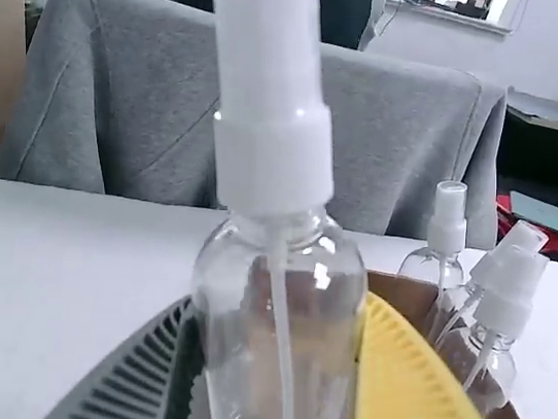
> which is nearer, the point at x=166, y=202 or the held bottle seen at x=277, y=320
held bottle seen at x=277, y=320
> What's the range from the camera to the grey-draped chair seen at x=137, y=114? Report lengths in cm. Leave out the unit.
33.4
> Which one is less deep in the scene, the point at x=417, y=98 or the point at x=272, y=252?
point at x=272, y=252
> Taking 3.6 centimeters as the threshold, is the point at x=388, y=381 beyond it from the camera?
yes
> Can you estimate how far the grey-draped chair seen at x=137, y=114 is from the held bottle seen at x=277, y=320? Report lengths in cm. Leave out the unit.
28.1
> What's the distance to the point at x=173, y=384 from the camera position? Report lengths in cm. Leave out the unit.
8.8
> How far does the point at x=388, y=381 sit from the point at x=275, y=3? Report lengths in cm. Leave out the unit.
6.7
